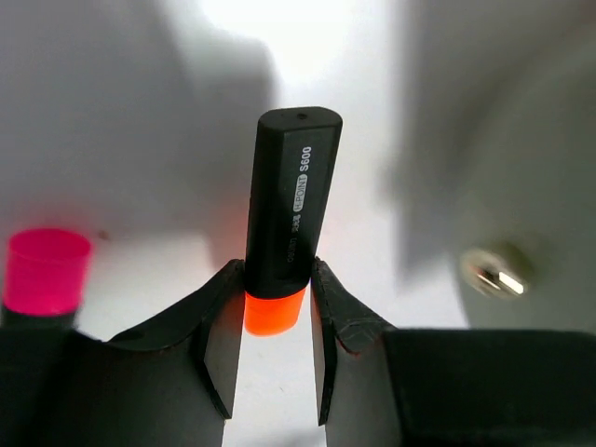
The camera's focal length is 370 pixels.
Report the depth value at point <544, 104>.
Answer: Roughly 0.11 metres.
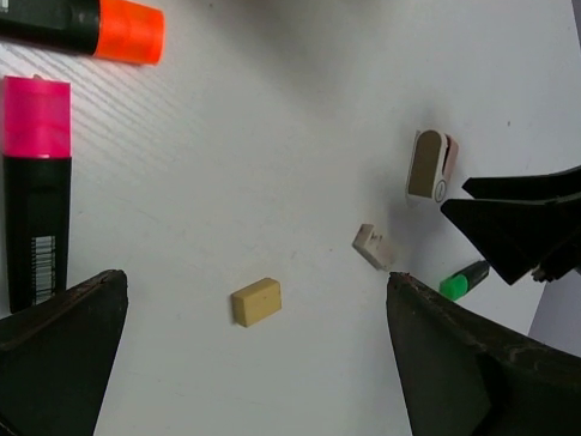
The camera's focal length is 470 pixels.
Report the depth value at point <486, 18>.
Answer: Roughly 0.48 metres.
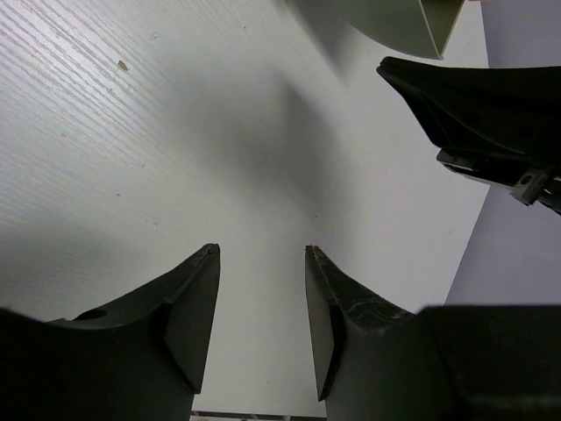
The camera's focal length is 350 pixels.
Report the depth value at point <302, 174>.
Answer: Roughly 0.35 metres.
